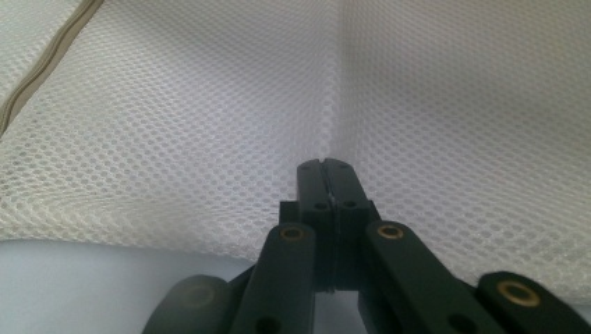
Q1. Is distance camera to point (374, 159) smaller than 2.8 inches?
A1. no

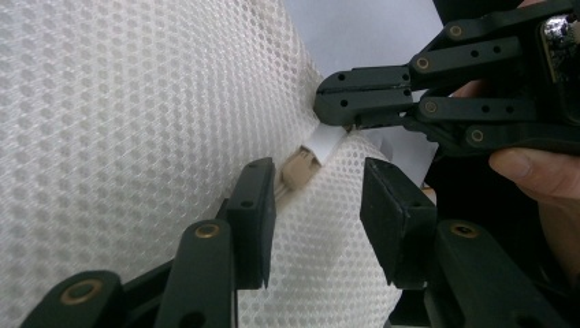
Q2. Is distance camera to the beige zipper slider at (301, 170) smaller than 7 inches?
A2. yes

